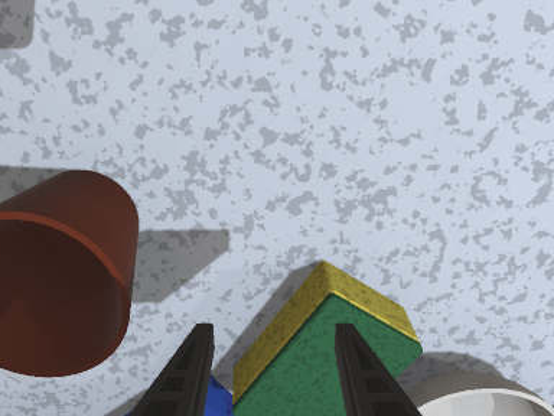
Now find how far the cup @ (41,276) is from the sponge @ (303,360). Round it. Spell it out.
five inches
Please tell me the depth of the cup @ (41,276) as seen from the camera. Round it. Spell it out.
nine inches
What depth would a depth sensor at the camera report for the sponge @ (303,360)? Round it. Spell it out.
ten inches
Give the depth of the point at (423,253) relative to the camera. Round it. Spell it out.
eleven inches
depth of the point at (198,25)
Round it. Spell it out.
nine inches
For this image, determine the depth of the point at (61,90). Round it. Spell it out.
nine inches
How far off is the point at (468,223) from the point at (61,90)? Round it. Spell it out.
eight inches
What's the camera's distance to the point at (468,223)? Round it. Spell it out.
eleven inches
